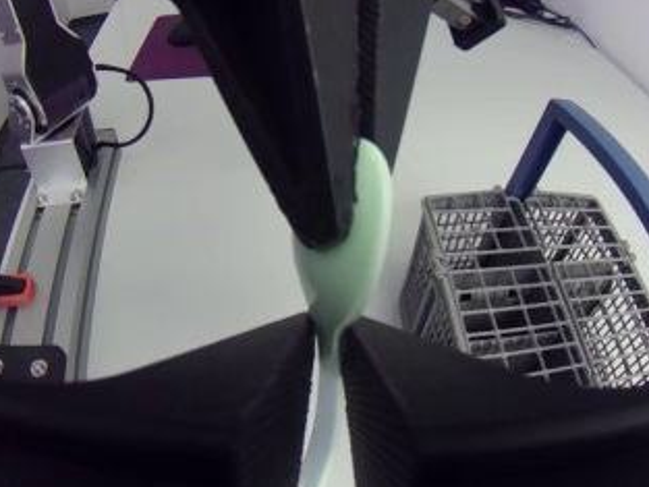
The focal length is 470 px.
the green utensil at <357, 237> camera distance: 3.6 inches.
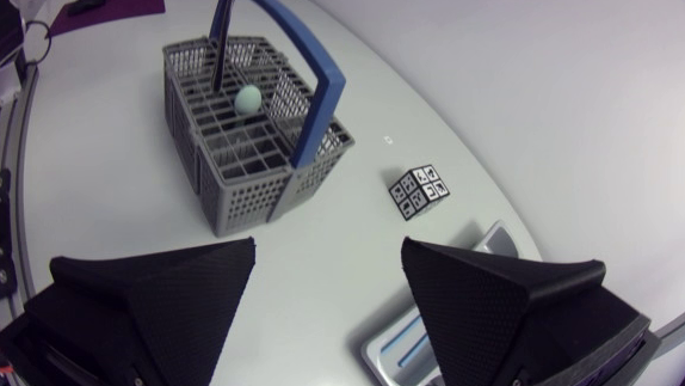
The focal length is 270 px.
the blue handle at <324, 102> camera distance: 7.1 inches.
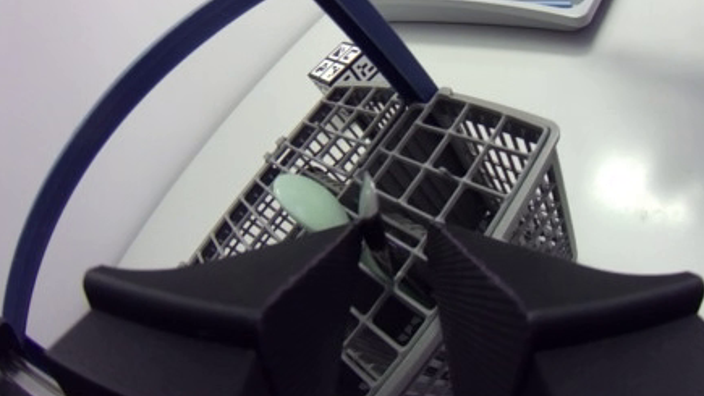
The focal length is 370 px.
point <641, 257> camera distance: 6.5 inches.
